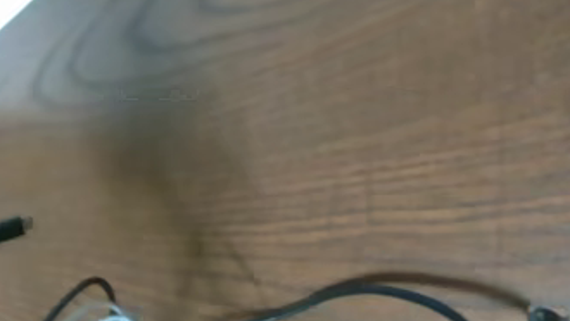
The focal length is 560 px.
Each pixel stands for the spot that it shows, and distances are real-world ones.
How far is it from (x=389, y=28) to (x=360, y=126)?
0.161 ft

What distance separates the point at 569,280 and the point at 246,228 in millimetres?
184

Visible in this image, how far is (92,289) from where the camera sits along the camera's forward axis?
0.472m

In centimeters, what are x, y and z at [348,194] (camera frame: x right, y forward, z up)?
(3.2, 28.0, -1.7)

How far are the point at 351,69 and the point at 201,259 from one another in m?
0.164

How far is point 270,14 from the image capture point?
0.328m

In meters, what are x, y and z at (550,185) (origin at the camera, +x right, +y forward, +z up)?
(0.100, 0.208, -0.009)

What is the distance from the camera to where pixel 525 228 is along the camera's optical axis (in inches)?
8.43

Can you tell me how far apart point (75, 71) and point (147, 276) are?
0.712 ft

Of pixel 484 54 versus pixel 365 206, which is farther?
pixel 365 206

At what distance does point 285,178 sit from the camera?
0.312 metres

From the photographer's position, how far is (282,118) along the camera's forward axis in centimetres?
31.6

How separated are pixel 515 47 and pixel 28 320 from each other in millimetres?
539

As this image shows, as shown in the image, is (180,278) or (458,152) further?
(180,278)

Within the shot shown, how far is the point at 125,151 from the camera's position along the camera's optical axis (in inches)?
17.50

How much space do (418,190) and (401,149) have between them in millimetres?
21

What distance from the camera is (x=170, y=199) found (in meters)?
0.394

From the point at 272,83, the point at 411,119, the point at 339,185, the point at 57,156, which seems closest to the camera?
the point at 411,119

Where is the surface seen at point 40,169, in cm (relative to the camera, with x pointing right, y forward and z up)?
(-24.3, 56.4, -1.0)

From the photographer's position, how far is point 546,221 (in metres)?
0.208

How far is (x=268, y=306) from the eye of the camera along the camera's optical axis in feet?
1.039

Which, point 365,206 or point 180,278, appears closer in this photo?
point 365,206

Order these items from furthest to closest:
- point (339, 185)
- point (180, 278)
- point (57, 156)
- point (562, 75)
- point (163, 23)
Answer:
1. point (57, 156)
2. point (163, 23)
3. point (180, 278)
4. point (339, 185)
5. point (562, 75)
